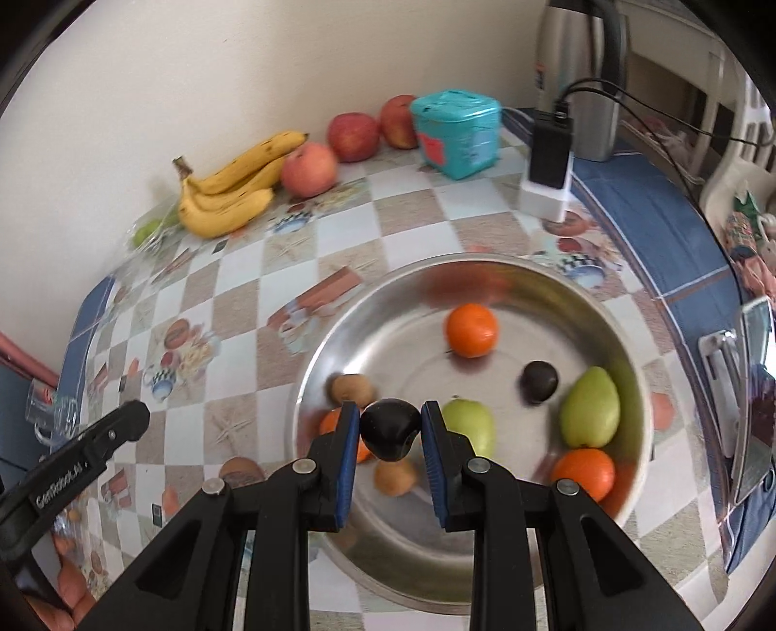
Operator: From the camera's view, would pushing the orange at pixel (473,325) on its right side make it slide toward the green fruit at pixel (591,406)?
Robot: No.
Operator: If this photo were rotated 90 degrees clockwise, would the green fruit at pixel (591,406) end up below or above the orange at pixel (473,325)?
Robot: Below.
